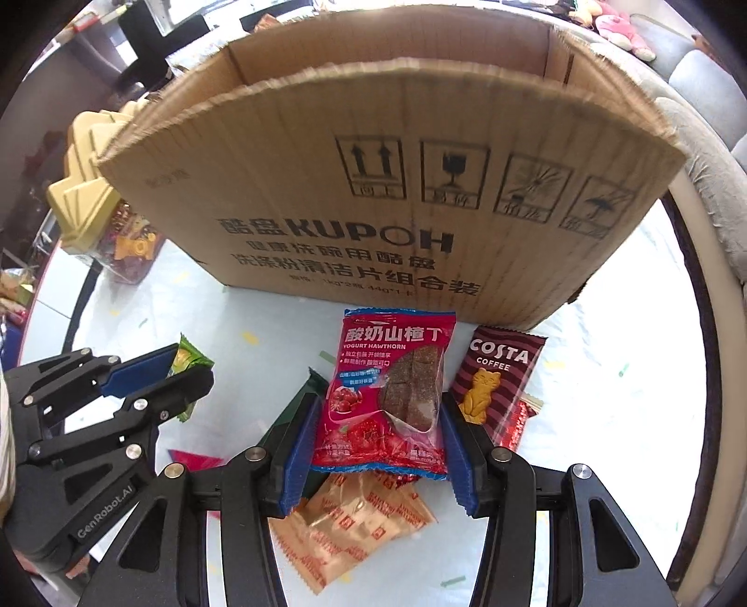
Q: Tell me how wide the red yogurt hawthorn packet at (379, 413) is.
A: Somewhere near 45 mm.
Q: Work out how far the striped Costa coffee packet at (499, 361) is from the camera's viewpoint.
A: Estimated at 145 mm.
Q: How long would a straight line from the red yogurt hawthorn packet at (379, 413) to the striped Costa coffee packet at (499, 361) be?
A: 79 mm or so.
